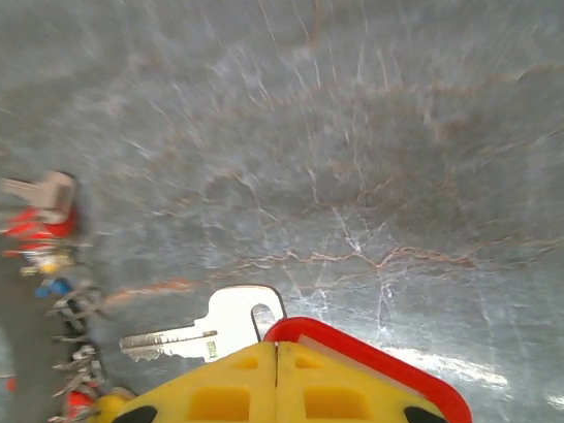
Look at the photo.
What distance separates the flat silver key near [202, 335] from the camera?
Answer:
17.5 centimeters.
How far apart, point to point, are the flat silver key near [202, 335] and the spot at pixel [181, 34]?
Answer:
12.5 centimeters.
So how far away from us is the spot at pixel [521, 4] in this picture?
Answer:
11.6 centimeters.
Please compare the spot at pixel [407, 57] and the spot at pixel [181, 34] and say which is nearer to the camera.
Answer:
The spot at pixel [407, 57].
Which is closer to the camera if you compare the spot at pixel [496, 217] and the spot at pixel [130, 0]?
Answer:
The spot at pixel [496, 217].
